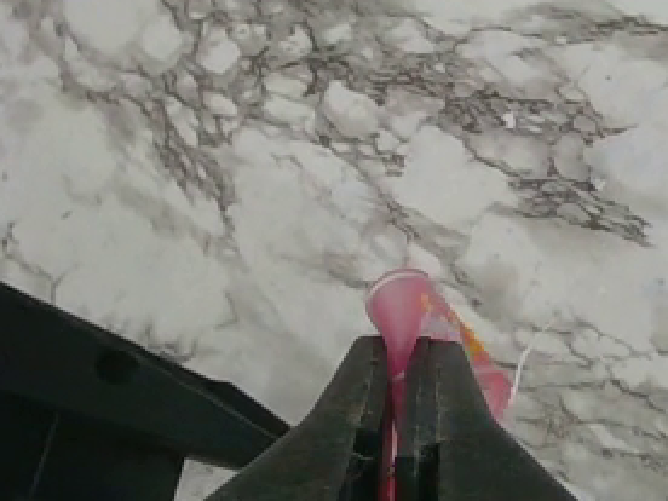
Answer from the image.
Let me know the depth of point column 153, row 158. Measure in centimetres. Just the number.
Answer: 51.5
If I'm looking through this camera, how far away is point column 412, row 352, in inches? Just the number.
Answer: 5.4
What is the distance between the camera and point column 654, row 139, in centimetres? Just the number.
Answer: 40.6
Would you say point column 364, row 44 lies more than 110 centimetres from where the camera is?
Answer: No
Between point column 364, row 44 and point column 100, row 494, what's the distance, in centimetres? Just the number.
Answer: 32.2
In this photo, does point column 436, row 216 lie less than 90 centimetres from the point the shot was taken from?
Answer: Yes
